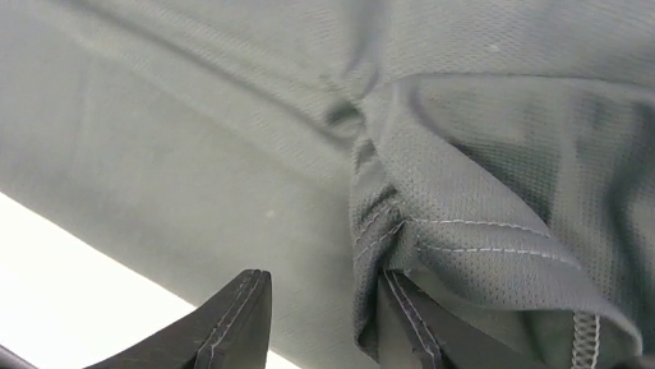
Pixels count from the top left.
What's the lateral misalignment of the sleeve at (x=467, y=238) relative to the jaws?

4.0 centimetres to the right

